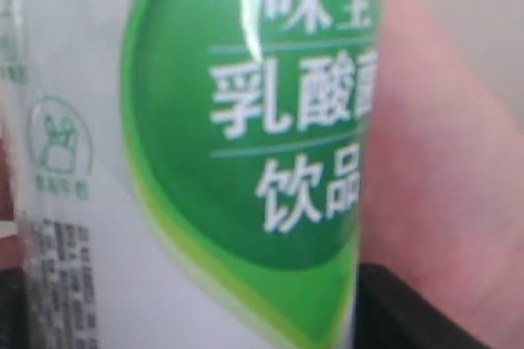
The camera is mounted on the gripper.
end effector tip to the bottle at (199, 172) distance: 2 inches
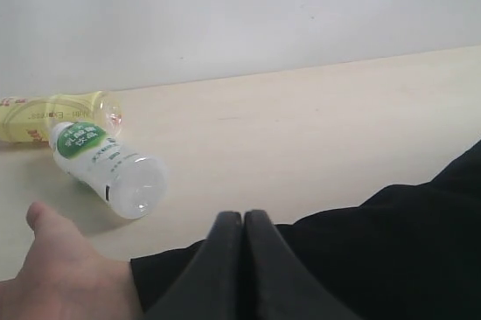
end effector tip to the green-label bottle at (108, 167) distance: 12 inches
